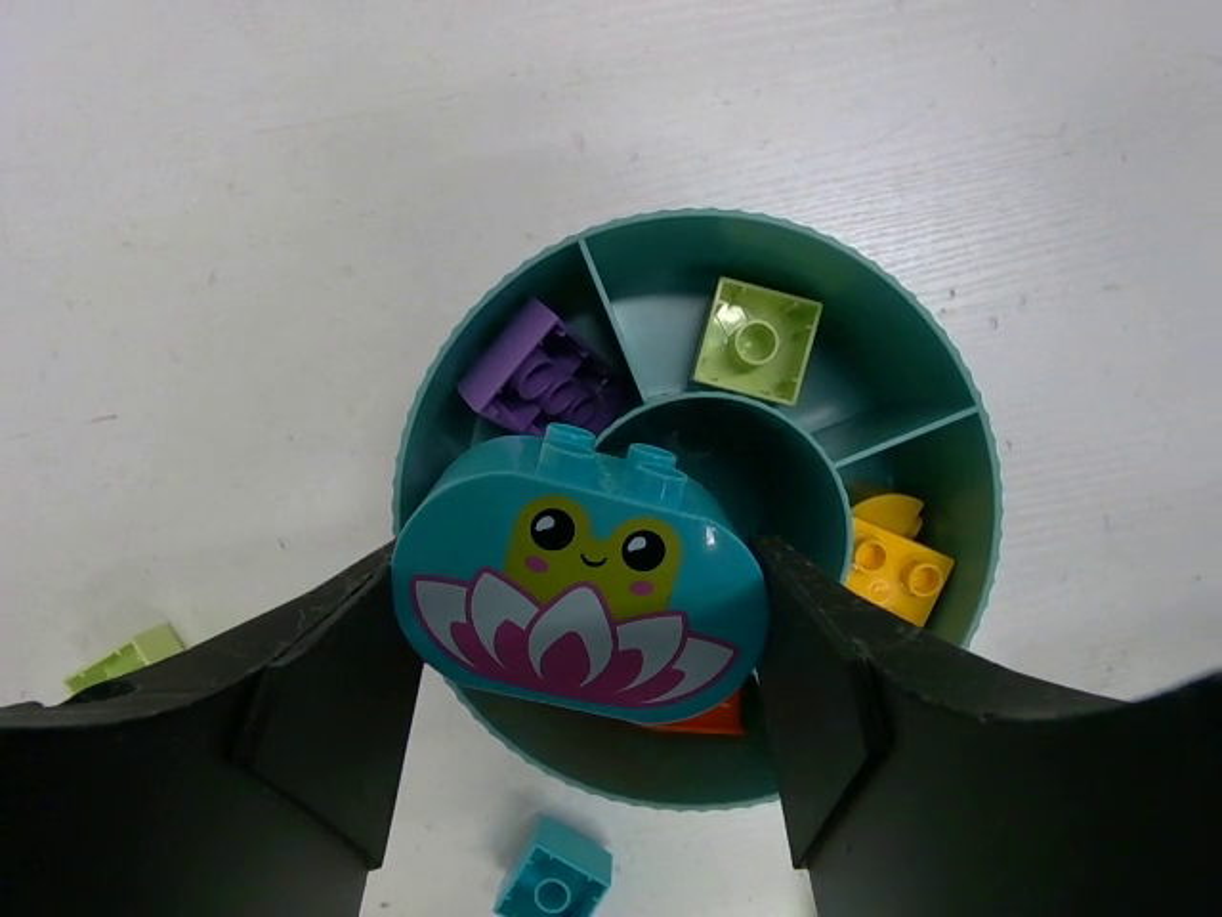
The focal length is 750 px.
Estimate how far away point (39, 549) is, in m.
0.285
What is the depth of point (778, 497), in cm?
20.0
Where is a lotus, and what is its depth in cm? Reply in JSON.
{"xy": [562, 648], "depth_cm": 12.4}
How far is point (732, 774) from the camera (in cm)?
19.8
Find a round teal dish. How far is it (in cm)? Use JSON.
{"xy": [854, 396], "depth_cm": 23.6}
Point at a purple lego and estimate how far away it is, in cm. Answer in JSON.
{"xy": [537, 377], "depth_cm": 20.6}
